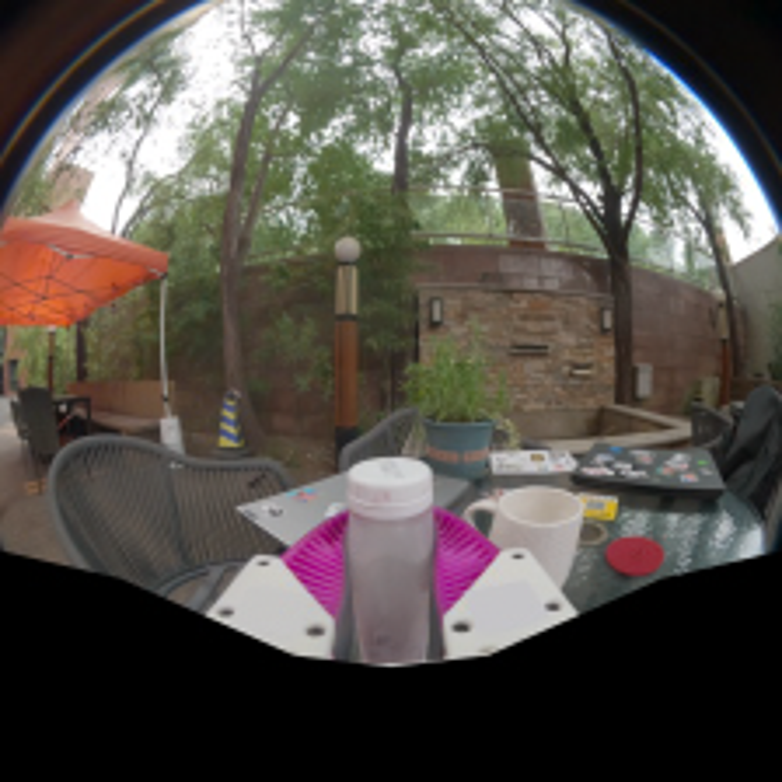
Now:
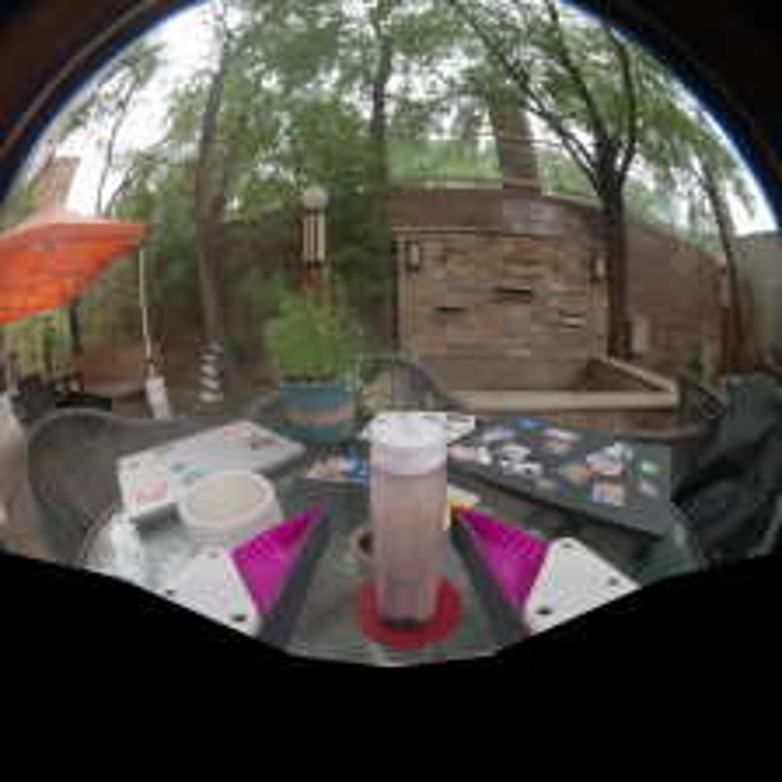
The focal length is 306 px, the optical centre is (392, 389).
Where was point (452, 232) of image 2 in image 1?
[471, 288]
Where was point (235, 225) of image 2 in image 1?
[260, 269]
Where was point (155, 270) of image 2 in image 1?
[172, 306]
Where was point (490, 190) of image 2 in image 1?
[502, 246]
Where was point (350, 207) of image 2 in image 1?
[376, 261]
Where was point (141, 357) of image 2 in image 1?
[155, 393]
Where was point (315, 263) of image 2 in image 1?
[348, 315]
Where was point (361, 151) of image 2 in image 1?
[390, 204]
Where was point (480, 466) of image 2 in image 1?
[609, 477]
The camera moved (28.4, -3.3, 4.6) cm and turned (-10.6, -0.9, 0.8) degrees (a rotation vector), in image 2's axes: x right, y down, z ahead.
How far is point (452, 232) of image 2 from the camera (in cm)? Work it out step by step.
In image 1: (471, 288)
Lens distortion: too large to triangulate
Depth: about 286.8 cm
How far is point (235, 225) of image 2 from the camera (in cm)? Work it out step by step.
In image 1: (260, 269)
Lens distortion: too large to triangulate
Depth: about 261.3 cm
